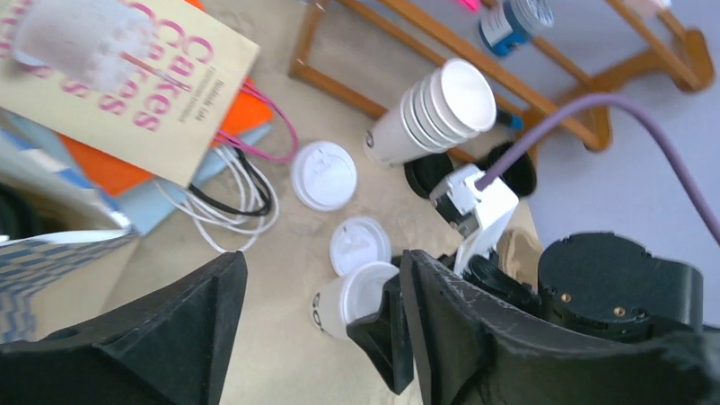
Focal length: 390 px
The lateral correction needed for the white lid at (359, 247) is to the right.
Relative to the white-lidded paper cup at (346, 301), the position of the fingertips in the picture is higher.
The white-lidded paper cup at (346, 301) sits 235 mm from the gripper's fingertips.
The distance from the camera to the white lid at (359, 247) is 514 mm.
